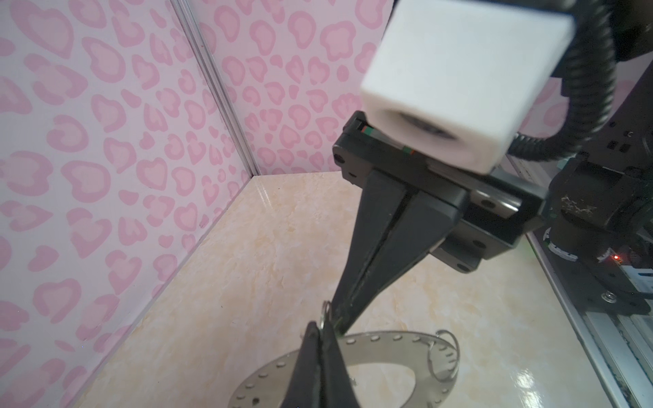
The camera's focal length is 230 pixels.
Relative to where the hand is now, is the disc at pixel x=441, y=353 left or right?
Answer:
right
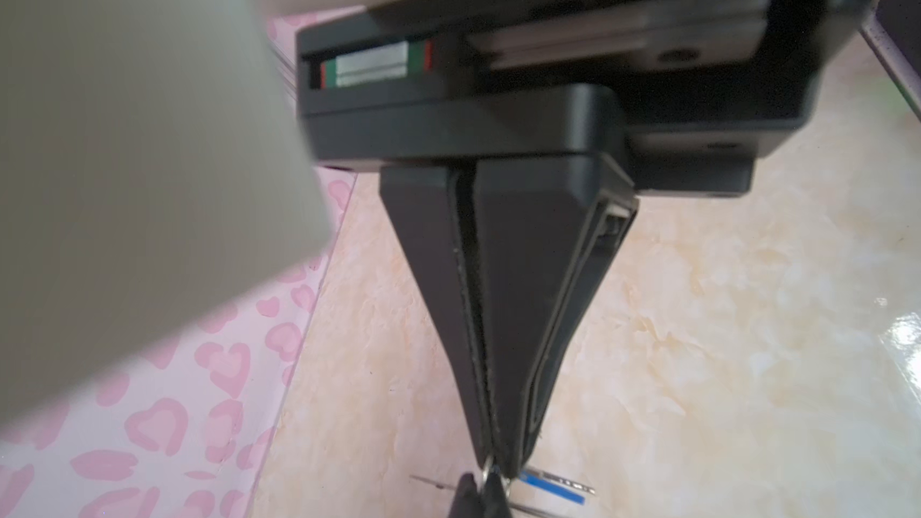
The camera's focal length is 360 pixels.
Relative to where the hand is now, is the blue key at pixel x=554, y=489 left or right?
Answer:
right
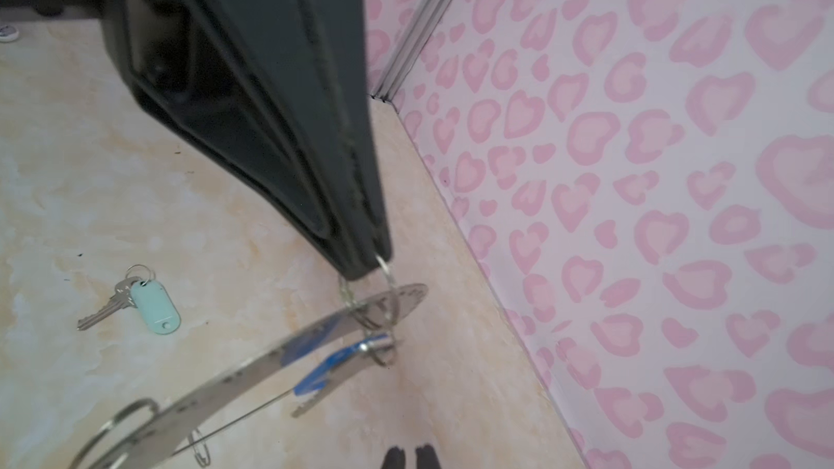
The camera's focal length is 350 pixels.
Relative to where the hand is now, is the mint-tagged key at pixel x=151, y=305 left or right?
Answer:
left
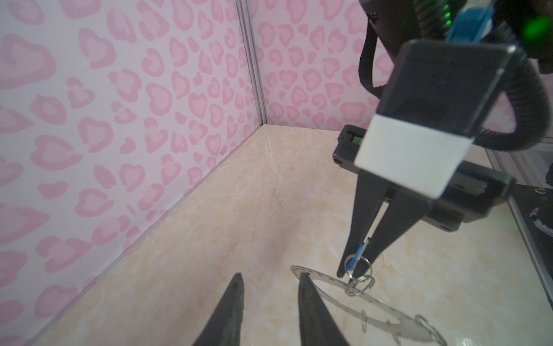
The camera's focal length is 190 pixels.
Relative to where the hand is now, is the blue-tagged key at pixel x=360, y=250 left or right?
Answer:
right
